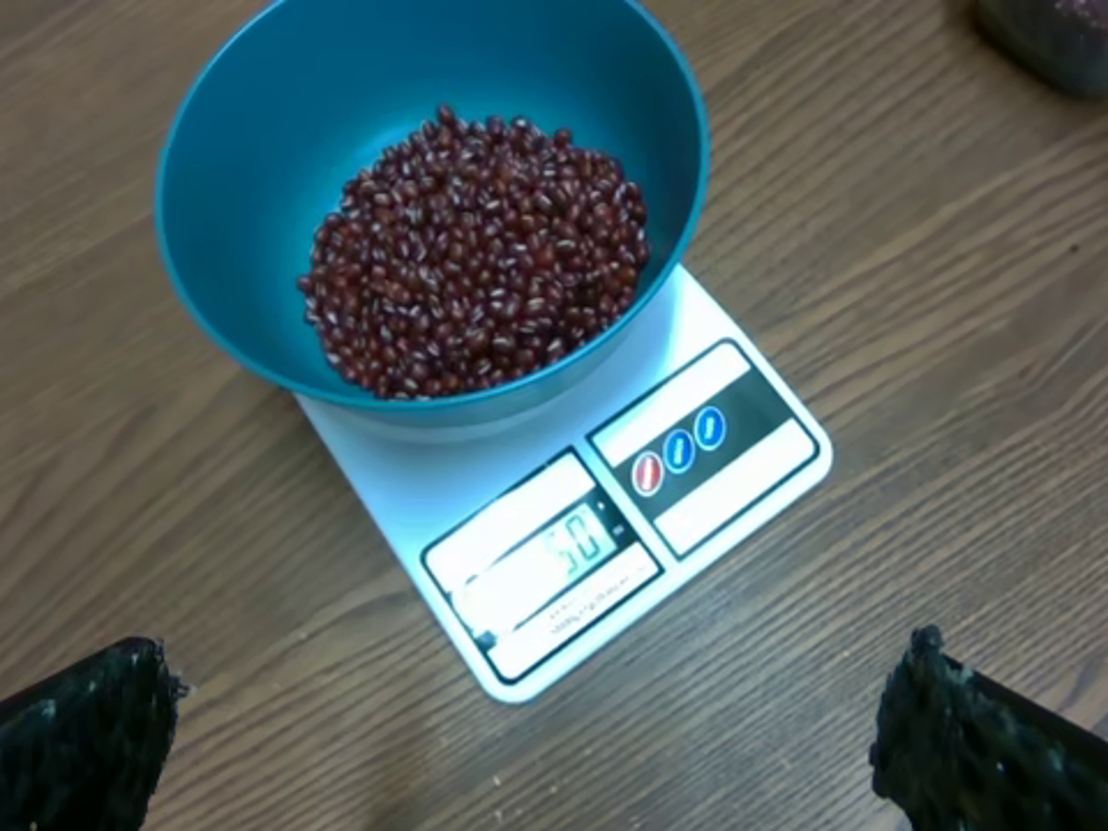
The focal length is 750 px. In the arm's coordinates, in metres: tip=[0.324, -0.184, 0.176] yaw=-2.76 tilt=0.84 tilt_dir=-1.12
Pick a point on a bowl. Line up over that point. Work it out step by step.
Bowl: pixel (236, 139)
Going straight down, the gripper lands at: (574, 706)
Gap right in the picture ≈ -0.110 m
Gap up in the picture ≈ 0.179 m
Picture right, in the arm's axes = (cos(yaw), sin(yaw)) = (cos(-2.76), sin(-2.76)) = (-0.928, -0.372)
Picture up, in the arm's axes = (-sin(yaw), cos(yaw)) = (0.372, -0.928)
Move = gap right × picture right + gap up × picture up = -0.110 × (-0.928, -0.372) + 0.179 × (0.372, -0.928) = (0.169, -0.125) m
New position = tip + move = (0.324, -0.184) + (0.169, -0.125) = (0.493, -0.309) m
Distance to move = √(0.169² + (-0.125)²) = 0.210 m
Lined up already (within 0.02 m)? 0.210 ≥ 0.02, so no
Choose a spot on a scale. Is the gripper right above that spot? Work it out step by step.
Scale: pixel (698, 439)
Going straight down, the gripper lands at: (574, 706)
Gap right in the picture ≈ 0.047 m
Gap up in the picture ≈ 0.091 m
Picture right, in the arm's axes = (cos(yaw), sin(yaw)) = (cos(-2.76), sin(-2.76)) = (-0.928, -0.372)
Picture up, in the arm's axes = (-sin(yaw), cos(yaw)) = (0.372, -0.928)
Move = gap right × picture right + gap up × picture up = 0.047 × (-0.928, -0.372) + 0.091 × (0.372, -0.928) = (-0.010, -0.102) m
New position = tip + move = (0.324, -0.184) + (-0.010, -0.102) = (0.314, -0.286) m
Distance to move = √((-0.010)² + (-0.102)²) = 0.102 m
Lined up (within 0.02 m)? 0.102 ≥ 0.02, so no
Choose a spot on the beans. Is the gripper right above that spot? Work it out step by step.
Beans: pixel (478, 255)
Going straight down, the gripper lands at: (574, 706)
Gap right in the picture ≈ -0.029 m
Gap up in the picture ≈ 0.145 m
Picture right, in the arm's axes = (cos(yaw), sin(yaw)) = (cos(-2.76), sin(-2.76)) = (-0.928, -0.372)
Picture up, in the arm's axes = (-sin(yaw), cos(yaw)) = (0.372, -0.928)
Move = gap right × picture right + gap up × picture up = -0.029 × (-0.928, -0.372) + 0.145 × (0.372, -0.928) = (0.081, -0.124) m
New position = tip + move = (0.324, -0.184) + (0.081, -0.124) = (0.405, -0.308) m
Distance to move = √(0.081² + (-0.124)²) = 0.148 m
Lined up (within 0.02 m)? 0.148 ≥ 0.02, so no
